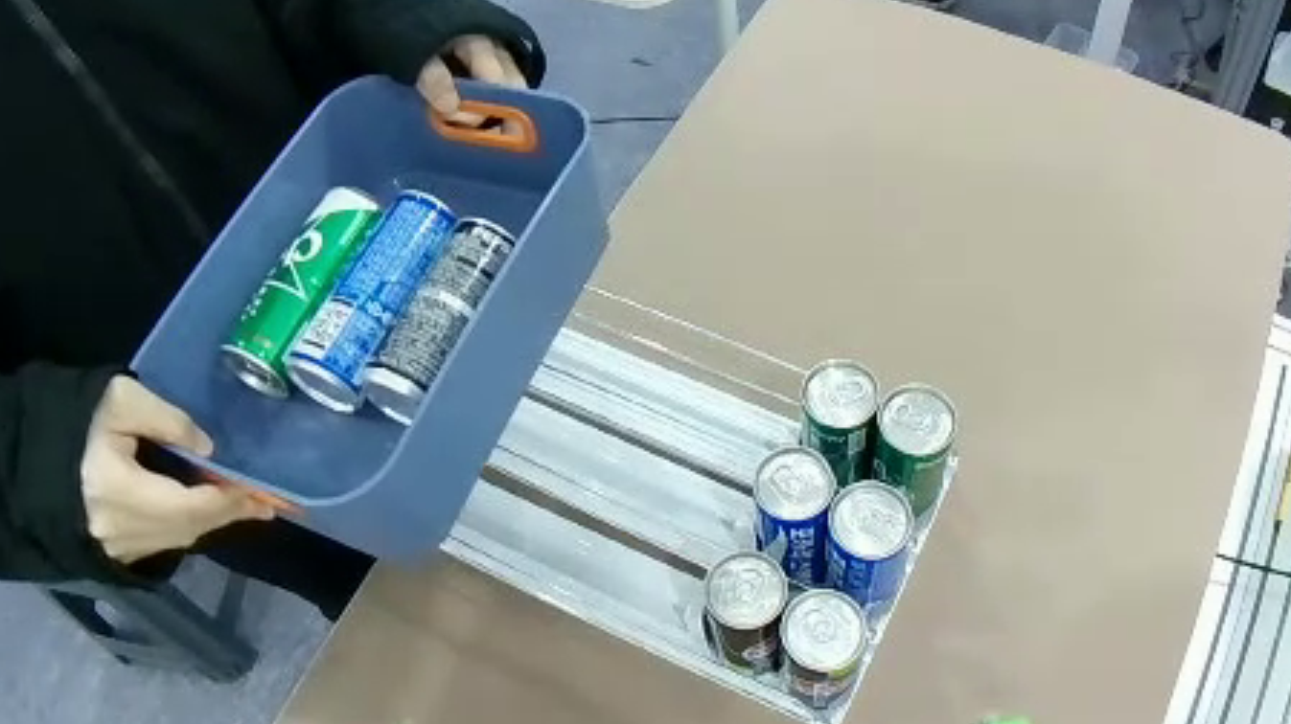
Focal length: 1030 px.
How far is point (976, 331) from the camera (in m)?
0.848
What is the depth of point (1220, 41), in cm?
224.7
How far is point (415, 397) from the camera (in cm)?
58.2
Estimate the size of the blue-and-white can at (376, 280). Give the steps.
True size ≈ 14.3 cm
Edges: (312, 398), (424, 194)
Apparent size = √((424 - 312)² + (398 - 194)²) = 233 px
